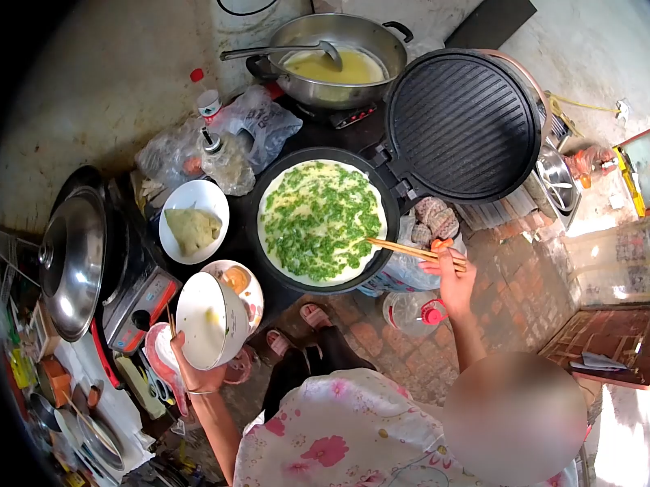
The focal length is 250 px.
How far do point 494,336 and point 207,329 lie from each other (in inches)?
68.36

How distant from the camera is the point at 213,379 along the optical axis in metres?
0.344

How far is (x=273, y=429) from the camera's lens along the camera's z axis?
1.010ft

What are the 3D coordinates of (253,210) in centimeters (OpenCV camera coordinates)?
(-16.1, -7.4, 54.1)

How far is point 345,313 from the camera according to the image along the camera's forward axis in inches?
49.99

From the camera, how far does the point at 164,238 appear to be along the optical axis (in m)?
0.527

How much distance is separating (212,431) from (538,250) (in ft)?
7.809

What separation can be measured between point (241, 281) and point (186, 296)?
17.9 cm

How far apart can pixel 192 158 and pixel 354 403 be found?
23.82 inches

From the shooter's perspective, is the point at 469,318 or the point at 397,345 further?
the point at 397,345

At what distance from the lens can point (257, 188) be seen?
53.5cm

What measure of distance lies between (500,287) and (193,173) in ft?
5.935

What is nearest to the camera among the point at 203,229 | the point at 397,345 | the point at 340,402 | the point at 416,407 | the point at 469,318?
the point at 416,407

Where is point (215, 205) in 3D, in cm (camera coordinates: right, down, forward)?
(-27.3, -9.3, 57.0)

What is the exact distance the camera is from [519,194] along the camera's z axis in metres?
0.924

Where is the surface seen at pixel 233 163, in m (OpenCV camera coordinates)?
(-0.181, -0.154, 0.444)

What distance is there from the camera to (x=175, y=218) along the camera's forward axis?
52.8 cm

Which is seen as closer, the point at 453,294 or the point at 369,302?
the point at 453,294

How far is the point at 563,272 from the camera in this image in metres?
1.523

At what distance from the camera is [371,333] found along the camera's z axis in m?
1.270

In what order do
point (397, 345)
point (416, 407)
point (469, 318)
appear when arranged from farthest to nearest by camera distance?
point (397, 345) > point (469, 318) > point (416, 407)

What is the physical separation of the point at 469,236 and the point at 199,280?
1.541 metres

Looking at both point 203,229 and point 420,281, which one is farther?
point 420,281
